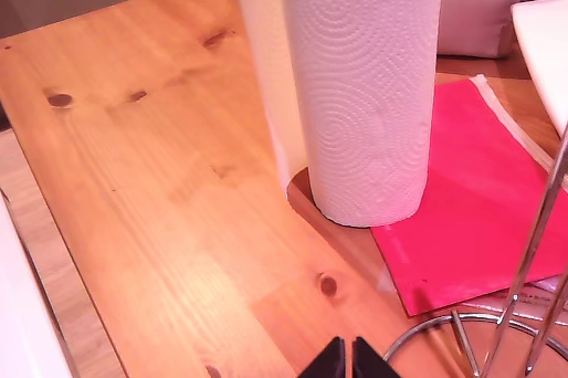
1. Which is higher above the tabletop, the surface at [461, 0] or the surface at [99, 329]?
The surface at [461, 0].
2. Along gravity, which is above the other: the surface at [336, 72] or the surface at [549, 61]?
The surface at [336, 72].
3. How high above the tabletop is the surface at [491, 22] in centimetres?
4.1cm.
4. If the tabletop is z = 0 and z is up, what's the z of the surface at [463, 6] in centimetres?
5.8cm.
